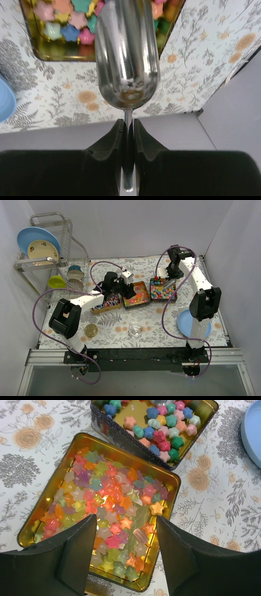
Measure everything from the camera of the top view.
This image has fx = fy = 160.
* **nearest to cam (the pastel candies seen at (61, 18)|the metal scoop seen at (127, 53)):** the metal scoop
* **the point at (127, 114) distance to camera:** 130 millimeters
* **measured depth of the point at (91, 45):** 236 millimeters
